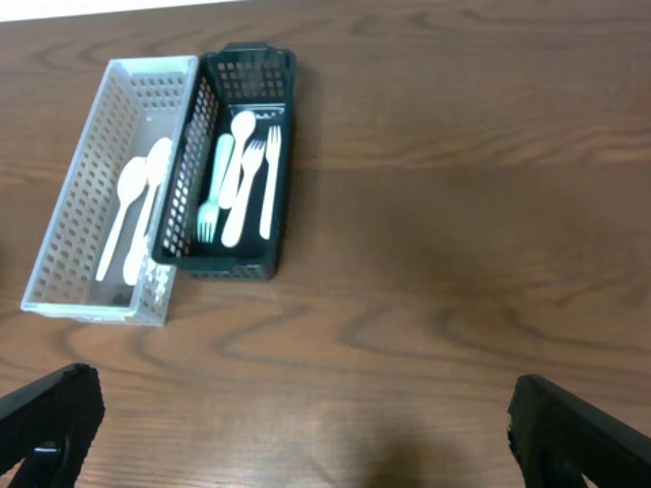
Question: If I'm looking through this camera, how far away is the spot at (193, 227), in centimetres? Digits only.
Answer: 52.5

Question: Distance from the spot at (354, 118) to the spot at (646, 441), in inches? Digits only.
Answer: 22.2

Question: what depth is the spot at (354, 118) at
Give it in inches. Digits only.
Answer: 23.5

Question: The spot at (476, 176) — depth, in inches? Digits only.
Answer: 21.4

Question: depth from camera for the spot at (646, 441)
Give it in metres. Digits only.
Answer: 0.068

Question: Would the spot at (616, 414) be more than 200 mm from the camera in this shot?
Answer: yes

